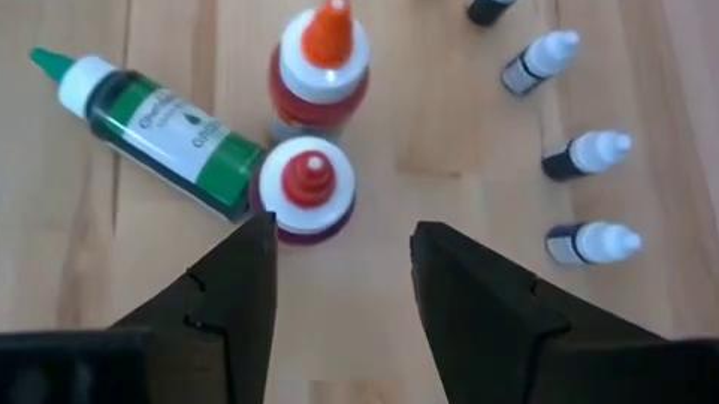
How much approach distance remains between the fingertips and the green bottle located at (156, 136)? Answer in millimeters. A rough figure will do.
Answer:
91
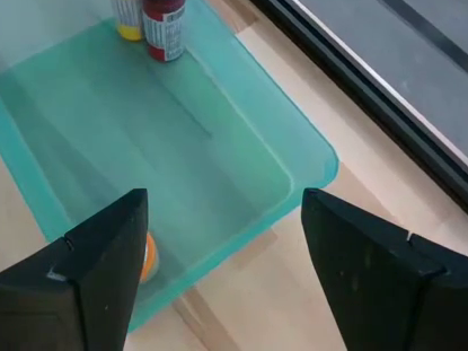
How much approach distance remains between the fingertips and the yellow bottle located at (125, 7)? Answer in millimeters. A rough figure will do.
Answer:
224
